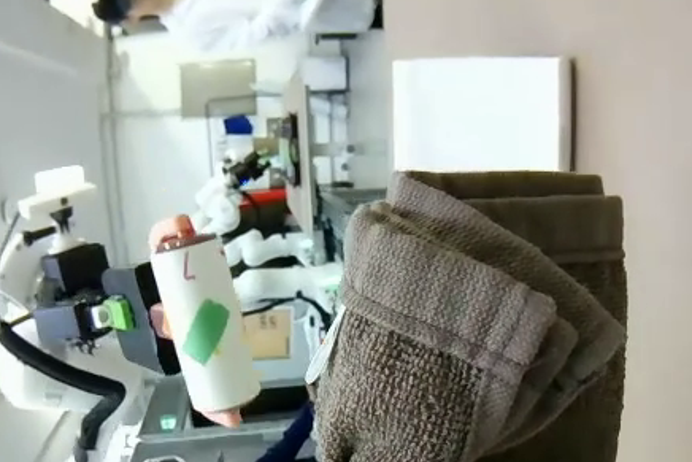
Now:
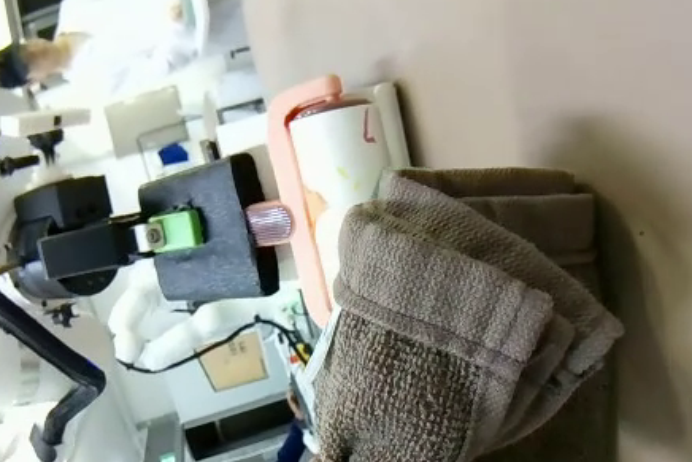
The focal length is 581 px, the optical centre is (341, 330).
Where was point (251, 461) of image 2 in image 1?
[253, 439]
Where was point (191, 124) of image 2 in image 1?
[262, 100]
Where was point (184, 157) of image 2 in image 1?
[248, 130]
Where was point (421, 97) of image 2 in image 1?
[594, 78]
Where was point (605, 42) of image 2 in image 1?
out of view
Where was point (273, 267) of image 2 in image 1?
hidden
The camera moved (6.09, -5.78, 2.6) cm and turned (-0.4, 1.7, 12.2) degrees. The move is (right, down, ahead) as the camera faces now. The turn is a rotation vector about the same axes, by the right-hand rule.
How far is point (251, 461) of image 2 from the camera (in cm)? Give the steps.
Same point in image 1: (253, 439)
Lens distortion: small
Without the rotation = (253, 439) rotated by (0.4, -1.7, -12.2) degrees = (260, 453)
Shift in x = 260 − 251 = 9 px, too small to triangulate
Estimated depth ≈ 516.4 cm
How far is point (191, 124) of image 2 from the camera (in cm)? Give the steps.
Same point in image 1: (262, 100)
Lens distortion: too large to triangulate
Estimated depth ≈ 493.9 cm
